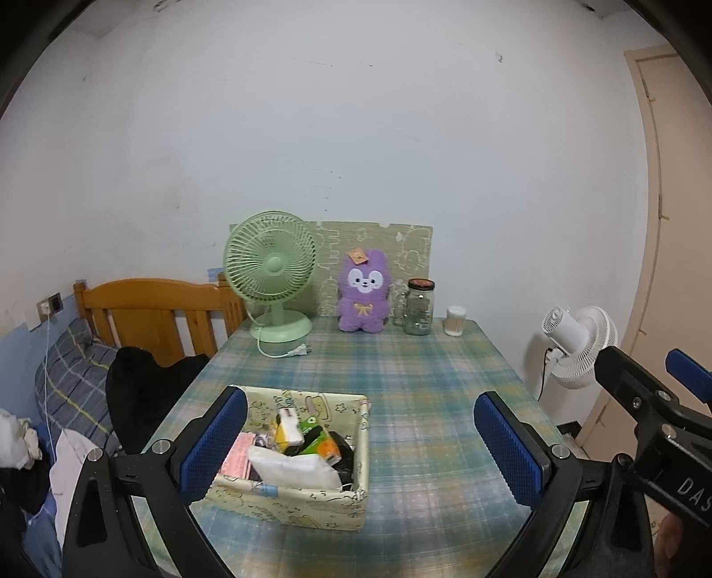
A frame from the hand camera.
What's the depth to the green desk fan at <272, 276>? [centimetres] Approximately 56.2 centimetres.
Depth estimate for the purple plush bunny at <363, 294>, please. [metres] Its depth is about 0.702 metres.
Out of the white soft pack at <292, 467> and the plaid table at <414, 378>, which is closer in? That's the white soft pack.
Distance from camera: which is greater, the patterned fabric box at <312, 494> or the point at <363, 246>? The point at <363, 246> is further away.
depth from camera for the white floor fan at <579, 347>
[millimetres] Maybe 648 millimetres.
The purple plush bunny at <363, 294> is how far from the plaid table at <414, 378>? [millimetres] I'd say 263 millimetres.
